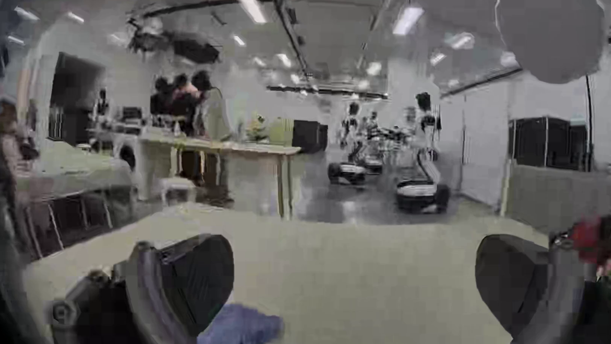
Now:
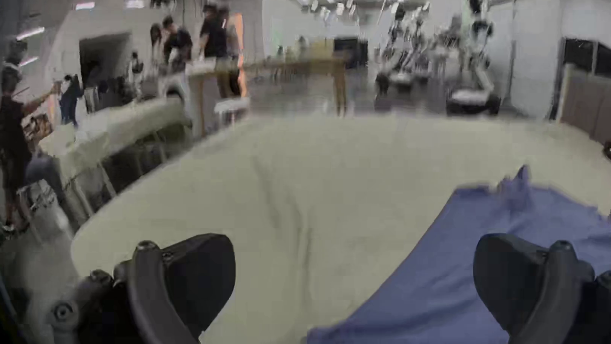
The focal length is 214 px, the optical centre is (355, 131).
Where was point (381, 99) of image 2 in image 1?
[332, 189]
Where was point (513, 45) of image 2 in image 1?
[464, 132]
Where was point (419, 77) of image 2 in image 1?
[371, 167]
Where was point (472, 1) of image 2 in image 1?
[421, 97]
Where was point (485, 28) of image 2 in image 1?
[432, 123]
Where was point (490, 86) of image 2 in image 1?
[437, 179]
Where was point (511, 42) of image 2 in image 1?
[462, 128]
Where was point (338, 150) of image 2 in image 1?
[253, 262]
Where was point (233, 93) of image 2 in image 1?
[182, 170]
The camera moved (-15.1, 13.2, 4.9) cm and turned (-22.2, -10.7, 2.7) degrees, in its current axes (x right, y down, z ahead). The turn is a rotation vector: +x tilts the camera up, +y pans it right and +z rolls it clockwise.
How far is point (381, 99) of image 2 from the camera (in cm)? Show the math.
Match in image 1: (332, 189)
Lens distortion: small
Without the rotation = (332, 189) rotated by (22.2, 10.7, -2.7) degrees = (373, 104)
Disparity in x = 373 − 381 = -8 px, too small to triangulate
Estimated depth ≈ 365.3 cm
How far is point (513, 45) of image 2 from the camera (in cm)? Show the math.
Match in image 1: (464, 132)
Lens distortion: too large to triangulate
Estimated depth ≈ 263.9 cm
